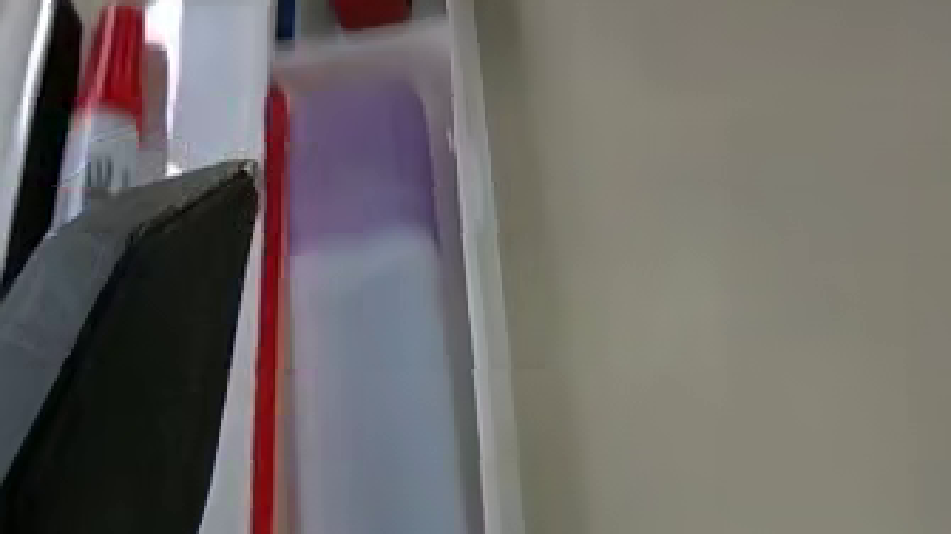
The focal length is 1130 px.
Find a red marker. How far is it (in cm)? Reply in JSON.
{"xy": [100, 169], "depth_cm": 21.7}
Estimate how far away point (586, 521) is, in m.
0.18
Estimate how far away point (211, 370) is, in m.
0.09
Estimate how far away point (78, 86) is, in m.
0.23
